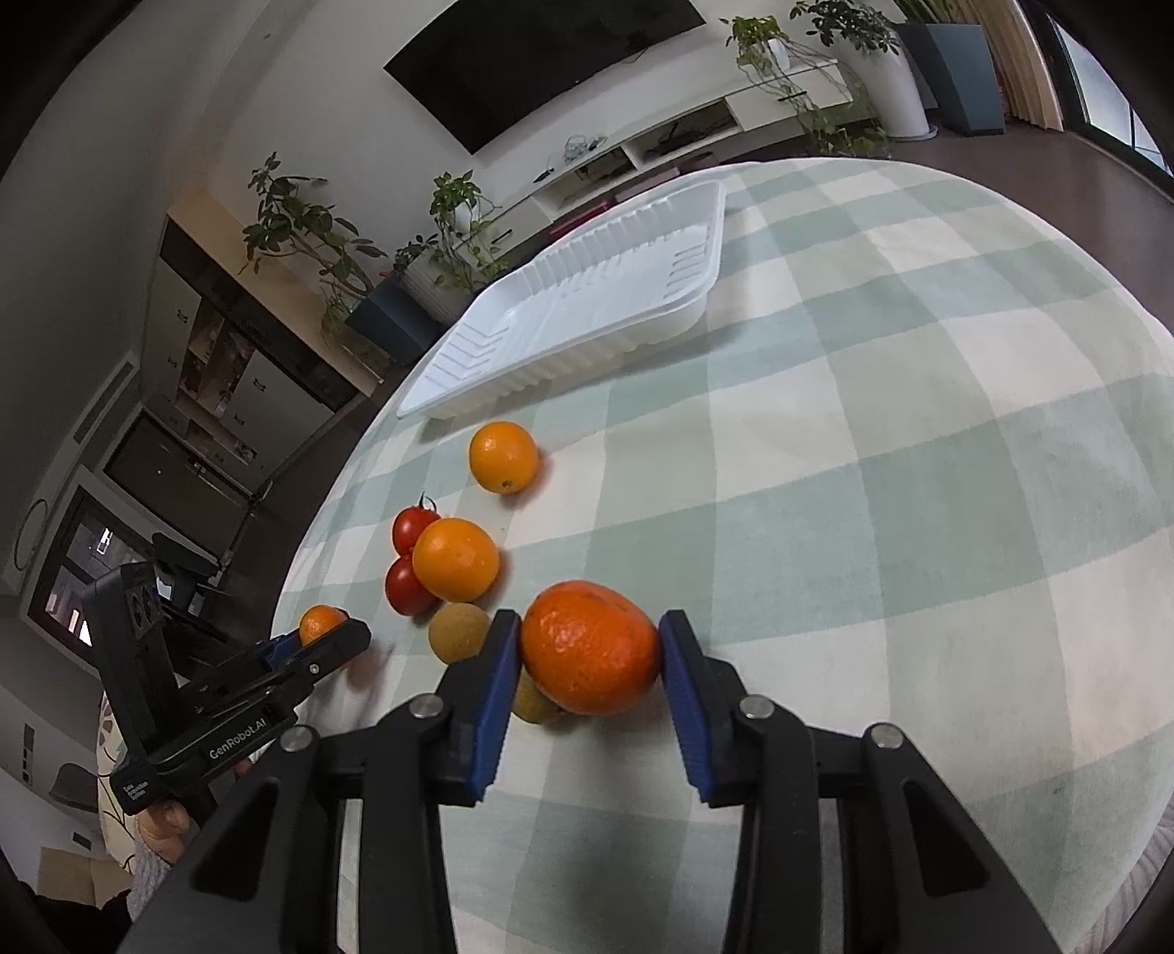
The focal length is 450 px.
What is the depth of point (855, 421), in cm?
13.4
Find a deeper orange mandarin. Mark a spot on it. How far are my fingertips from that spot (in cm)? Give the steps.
Where the fingertips would meet: pixel (591, 631), depth: about 12.9 cm
Deeper orange mandarin: pixel (588, 646), depth: about 10.0 cm
Forward = object depth - fingertip depth = 10.0 - 12.9 = -2.9 cm
Right of the fingertips: about -0.1 cm
Down from the fingertips: about -0.5 cm
Total distance = sqrt(forward^2 + right^2 + down^2) = sqrt((-2.9)^2 + (-0.1)^2 + (-0.5)^2) = 2.9 cm
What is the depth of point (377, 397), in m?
2.813
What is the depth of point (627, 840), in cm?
10.1
